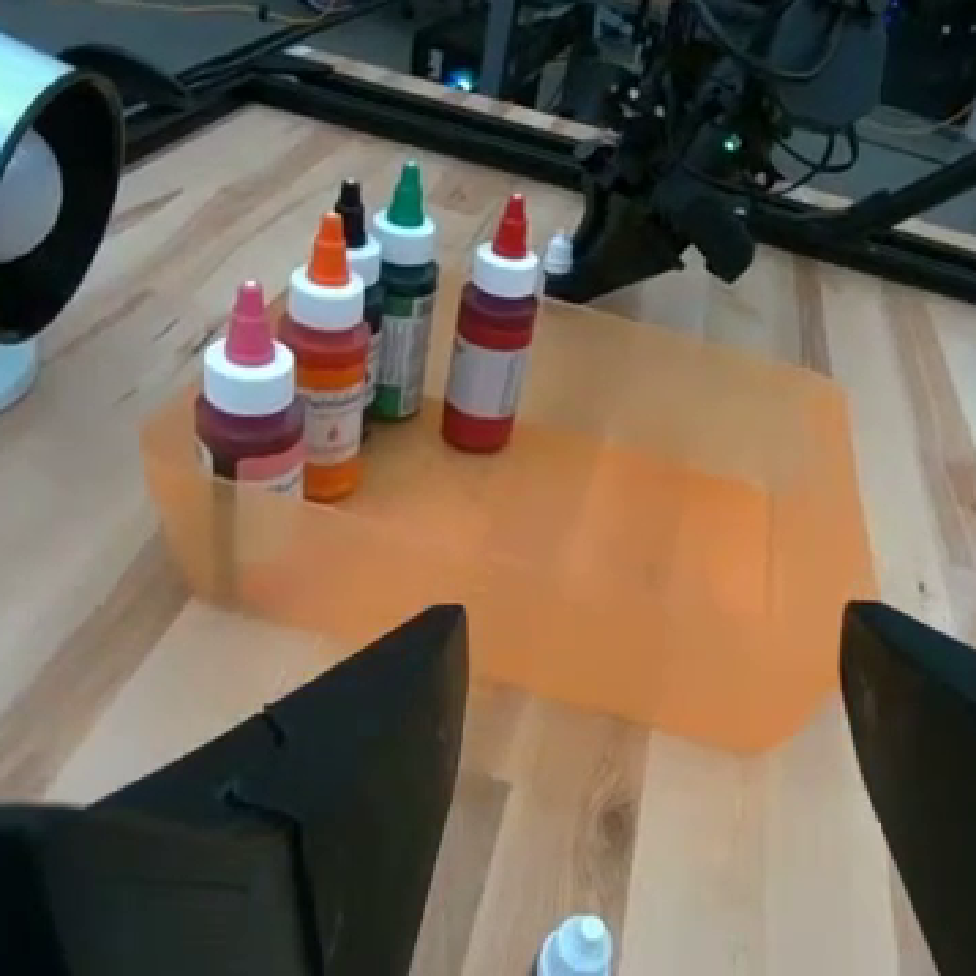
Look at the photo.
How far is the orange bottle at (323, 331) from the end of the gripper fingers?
25.0 cm
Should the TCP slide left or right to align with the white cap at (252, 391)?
left
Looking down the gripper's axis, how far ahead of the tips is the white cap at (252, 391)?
16.9 cm
